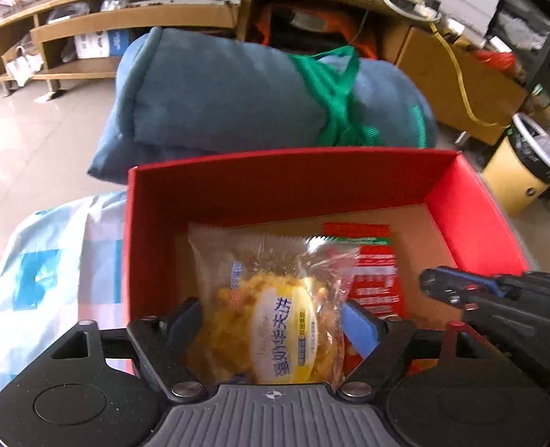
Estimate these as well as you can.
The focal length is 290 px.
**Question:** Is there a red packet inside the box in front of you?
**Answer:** Yes, there is.

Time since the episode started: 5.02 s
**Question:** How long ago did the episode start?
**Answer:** 5.02 s

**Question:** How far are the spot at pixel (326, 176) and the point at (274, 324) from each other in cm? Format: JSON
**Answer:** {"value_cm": 11.8}

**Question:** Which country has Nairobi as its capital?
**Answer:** Kenya

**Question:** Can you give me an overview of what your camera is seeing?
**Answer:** My black gripper is over an open red box with a brown inside, which holds a clear plastic bag of something orange-brown and a red packet. Behind the box is a bulky blue-grey fabric item with a green strip on it, and a light blue and white patterned cloth lies to the left. Wooden furniture and assorted clutter are in the background.

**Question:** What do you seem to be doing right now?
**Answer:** I seem to be either picking up a clear plastic bag from the red box or placing it there.

